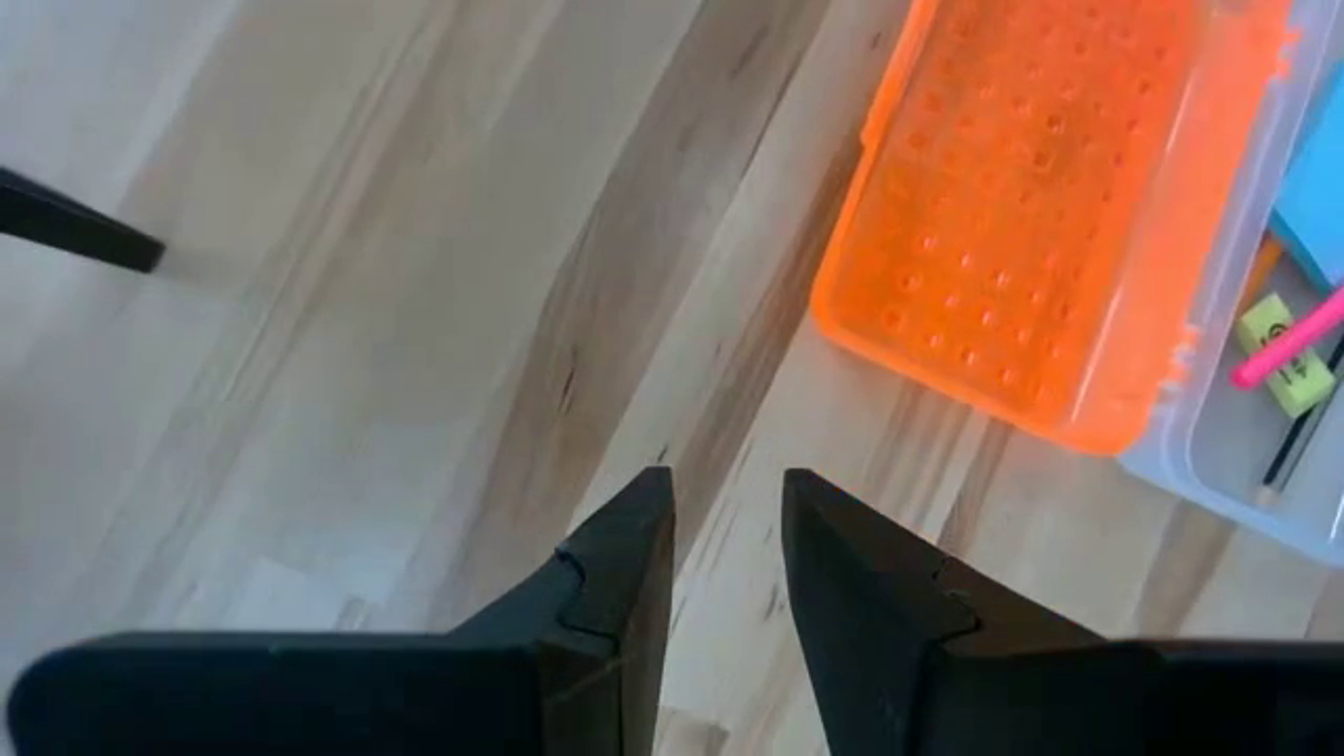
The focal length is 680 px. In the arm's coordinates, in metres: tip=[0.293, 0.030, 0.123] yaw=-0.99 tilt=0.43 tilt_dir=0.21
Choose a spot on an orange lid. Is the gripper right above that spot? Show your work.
Orange lid: at (1061, 118)
Where the gripper would land: (643, 458)
Error right in the image ≈ 0.170 m
Error up in the image ≈ 0.136 m
Image right, in the arm's axes = (cos(yaw), sin(yaw)) = (cos(-0.99), sin(-0.99)) = (0.549, -0.836)
Image up, in the arm's axes = (-sin(yaw), cos(yaw)) = (0.836, 0.549)
Move = error right * image right + error up * image up = 0.170 * (0.549, -0.836) + 0.136 * (0.836, 0.549) = (0.207, -0.067) m
New position = tip + move = (0.293, 0.030) + (0.207, -0.067) = (0.500, -0.037) m
Length of the move = sqrt(0.207^2 + (-0.067)^2) = 0.218 m
Lined up (within 0.02 m)? 0.218 >= 0.02, so no
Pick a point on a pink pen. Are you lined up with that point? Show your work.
Pink pen: at (1275, 360)
Where the gripper would land: (643, 458)
Error right in the image ≈ 0.254 m
Error up in the image ≈ 0.037 m
Image right, in the arm's axes = (cos(yaw), sin(yaw)) = (cos(-0.99), sin(-0.99)) = (0.549, -0.836)
Image up, in the arm's axes = (-sin(yaw), cos(yaw)) = (0.836, 0.549)
Move = error right * image right + error up * image up = 0.254 * (0.549, -0.836) + 0.037 * (0.836, 0.549) = (0.170, -0.192) m
New position = tip + move = (0.293, 0.030) + (0.170, -0.192) = (0.463, -0.162) m
Length of the move = sqrt(0.170^2 + (-0.192)^2) = 0.256 m
Lined up (within 0.02 m)? 0.256 >= 0.02, so no
